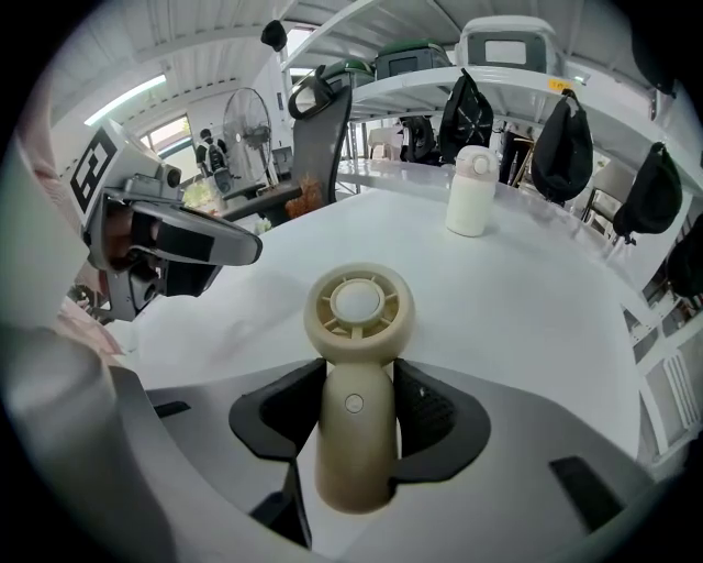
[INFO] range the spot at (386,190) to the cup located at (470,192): 30 cm
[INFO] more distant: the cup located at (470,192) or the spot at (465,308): the cup located at (470,192)
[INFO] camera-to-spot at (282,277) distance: 21 cm
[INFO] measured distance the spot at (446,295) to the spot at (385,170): 85 cm
